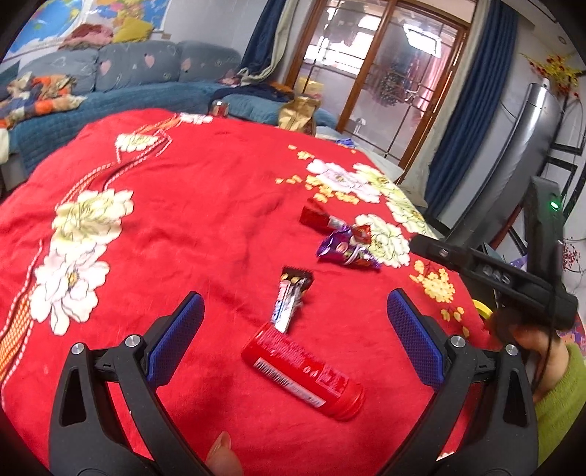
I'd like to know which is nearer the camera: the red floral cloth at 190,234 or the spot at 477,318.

The red floral cloth at 190,234 is nearer.

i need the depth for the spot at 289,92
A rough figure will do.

About 2099 mm.

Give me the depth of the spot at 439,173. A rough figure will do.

About 1601 mm from the camera.

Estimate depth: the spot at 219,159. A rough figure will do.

About 356 mm.

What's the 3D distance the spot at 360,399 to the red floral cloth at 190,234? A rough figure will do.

About 218 mm apart.

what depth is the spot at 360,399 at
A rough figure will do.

About 126 mm from the camera.

